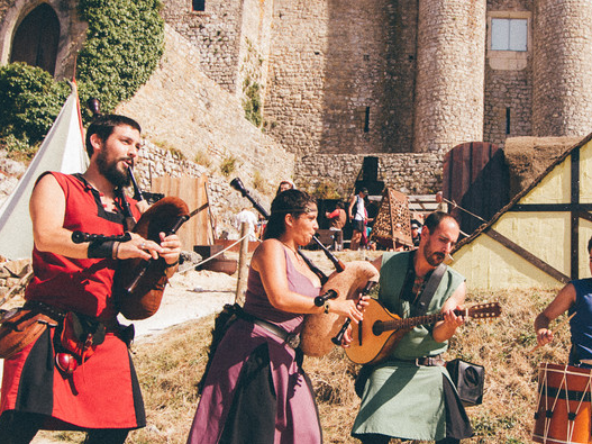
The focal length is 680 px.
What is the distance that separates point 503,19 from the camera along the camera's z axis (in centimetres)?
2687

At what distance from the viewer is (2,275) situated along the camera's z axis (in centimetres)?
1169

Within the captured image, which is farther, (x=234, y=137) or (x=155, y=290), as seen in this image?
(x=234, y=137)

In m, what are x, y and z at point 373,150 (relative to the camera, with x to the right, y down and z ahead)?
(3.07, -2.83, 26.79)

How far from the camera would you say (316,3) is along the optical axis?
2751 centimetres

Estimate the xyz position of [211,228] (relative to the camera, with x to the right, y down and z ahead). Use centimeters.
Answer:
(-192, 16, 1631)

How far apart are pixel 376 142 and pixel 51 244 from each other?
24743mm

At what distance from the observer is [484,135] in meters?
26.3

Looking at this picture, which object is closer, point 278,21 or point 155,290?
point 155,290

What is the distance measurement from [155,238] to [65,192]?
1.37 ft

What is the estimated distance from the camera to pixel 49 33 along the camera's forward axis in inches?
696

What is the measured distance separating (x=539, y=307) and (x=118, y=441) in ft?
15.5

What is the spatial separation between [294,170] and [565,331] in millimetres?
19258

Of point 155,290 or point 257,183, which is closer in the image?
point 155,290

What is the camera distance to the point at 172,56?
19136mm

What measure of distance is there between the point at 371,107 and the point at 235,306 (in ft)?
80.0

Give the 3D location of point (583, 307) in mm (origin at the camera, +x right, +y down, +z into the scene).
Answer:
(1532, 457, 3492)

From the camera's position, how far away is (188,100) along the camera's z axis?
19512mm

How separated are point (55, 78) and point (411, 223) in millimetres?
9037

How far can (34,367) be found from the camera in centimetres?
275

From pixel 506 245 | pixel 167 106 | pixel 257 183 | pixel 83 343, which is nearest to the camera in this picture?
pixel 83 343

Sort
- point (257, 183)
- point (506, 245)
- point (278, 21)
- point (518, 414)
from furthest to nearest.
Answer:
point (278, 21) > point (257, 183) > point (506, 245) > point (518, 414)

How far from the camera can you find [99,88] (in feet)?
54.1
